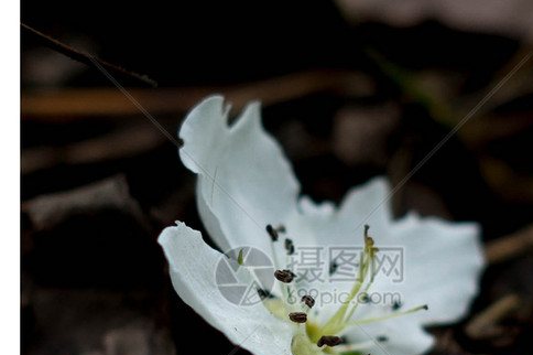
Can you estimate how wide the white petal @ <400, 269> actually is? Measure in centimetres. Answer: Looks like 1.7cm.
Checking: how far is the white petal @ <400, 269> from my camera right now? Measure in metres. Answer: 0.134m.
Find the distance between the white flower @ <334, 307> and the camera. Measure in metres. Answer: Roughly 0.122m.
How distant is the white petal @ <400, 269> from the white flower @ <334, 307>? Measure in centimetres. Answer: It's about 1.5cm.
